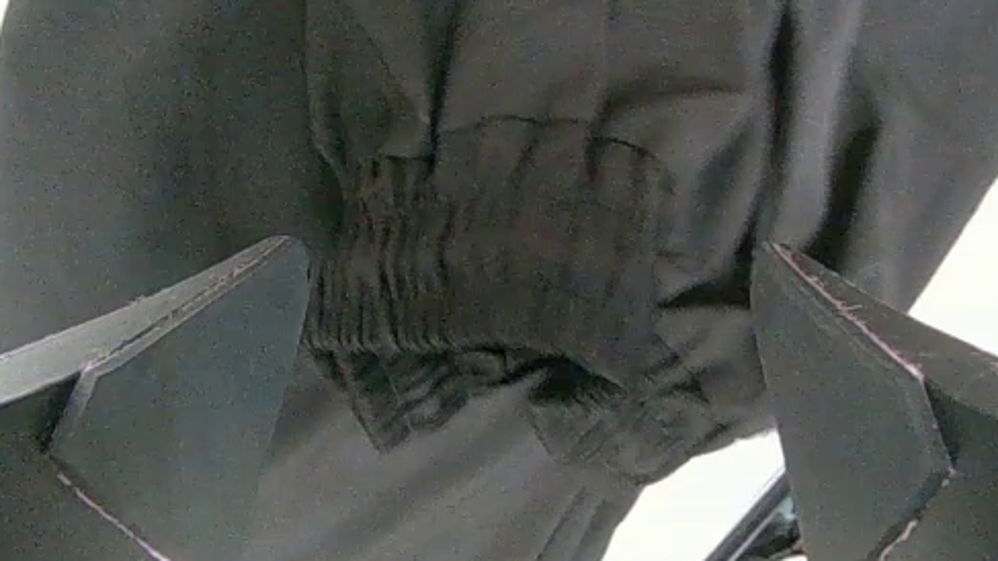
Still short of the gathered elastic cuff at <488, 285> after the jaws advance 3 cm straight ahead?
No
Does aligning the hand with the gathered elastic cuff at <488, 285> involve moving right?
No
